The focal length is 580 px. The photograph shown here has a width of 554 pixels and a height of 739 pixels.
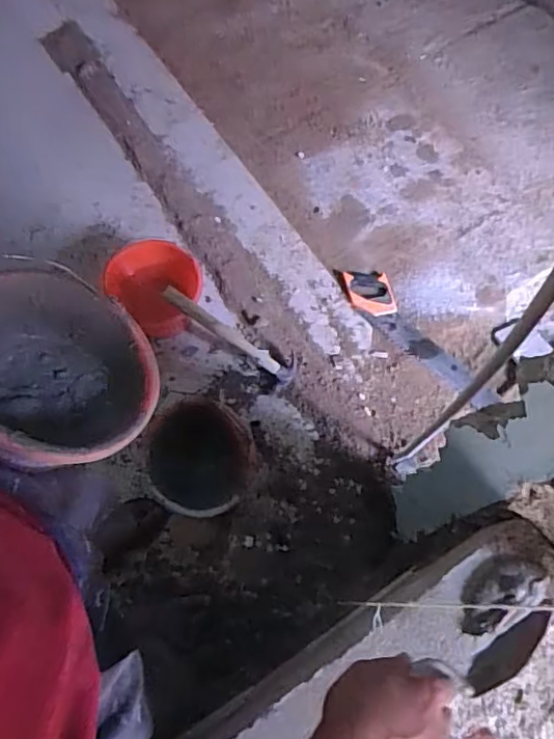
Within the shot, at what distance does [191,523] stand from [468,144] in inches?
49.60

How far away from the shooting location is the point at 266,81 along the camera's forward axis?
65.89 inches

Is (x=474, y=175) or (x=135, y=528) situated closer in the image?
(x=135, y=528)

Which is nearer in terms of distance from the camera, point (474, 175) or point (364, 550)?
point (364, 550)

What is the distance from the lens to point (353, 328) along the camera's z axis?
1.449 metres

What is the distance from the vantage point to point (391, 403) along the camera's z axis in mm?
1386

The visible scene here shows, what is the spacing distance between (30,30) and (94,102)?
1.211 ft

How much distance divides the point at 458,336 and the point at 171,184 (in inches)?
33.96

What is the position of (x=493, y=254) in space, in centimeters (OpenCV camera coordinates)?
(56.5, -29.9, 150.7)

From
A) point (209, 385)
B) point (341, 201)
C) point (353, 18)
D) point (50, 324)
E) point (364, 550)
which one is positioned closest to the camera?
point (50, 324)

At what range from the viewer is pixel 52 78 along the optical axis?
5.563 feet

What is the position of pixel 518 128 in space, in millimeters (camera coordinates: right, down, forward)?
(677, -677, 1622)

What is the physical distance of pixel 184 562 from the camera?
4.128ft

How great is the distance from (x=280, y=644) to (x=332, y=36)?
1.647m

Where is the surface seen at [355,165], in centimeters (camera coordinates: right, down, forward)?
(21.7, -56.5, 160.1)

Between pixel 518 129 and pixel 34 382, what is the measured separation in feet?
4.912

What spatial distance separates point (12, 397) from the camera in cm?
71.4

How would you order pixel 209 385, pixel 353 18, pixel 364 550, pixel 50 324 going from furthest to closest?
1. pixel 353 18
2. pixel 209 385
3. pixel 364 550
4. pixel 50 324

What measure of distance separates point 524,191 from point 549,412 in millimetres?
1270

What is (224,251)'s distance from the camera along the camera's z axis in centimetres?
151.3

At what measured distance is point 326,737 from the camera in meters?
0.406

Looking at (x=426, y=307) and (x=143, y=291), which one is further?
(x=426, y=307)

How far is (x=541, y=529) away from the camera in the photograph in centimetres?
63.8
